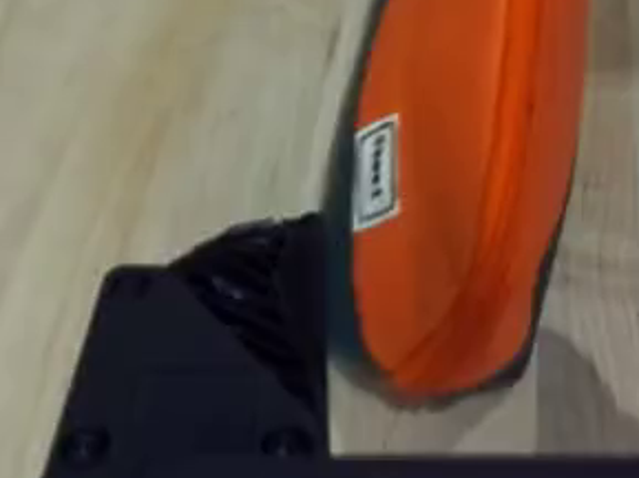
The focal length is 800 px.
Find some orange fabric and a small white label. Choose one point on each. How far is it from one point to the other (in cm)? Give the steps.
Orange fabric: pixel (476, 67), depth ≈ 23.5 cm
Small white label: pixel (372, 191), depth ≈ 26.8 cm
Offset across the image ≈ 4.7 cm
Depth offset = 26.8 − 23.5 = 3.3 cm
Straight-line distance = √(offset across the image² + depth offset²) = √(4.7² + 3.3²) = 5.7 cm
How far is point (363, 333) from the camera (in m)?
0.263
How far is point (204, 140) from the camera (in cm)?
31.7
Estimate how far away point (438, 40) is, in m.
0.259
